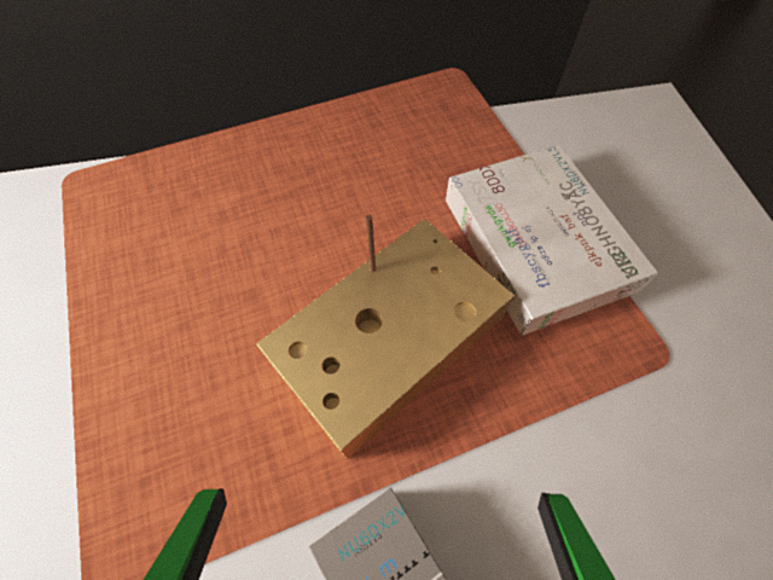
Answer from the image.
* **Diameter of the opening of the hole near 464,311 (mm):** 17
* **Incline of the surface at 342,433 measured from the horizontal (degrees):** 0
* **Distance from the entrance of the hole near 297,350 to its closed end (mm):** 5
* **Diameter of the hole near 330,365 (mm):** 13
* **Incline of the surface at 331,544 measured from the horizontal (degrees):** 0
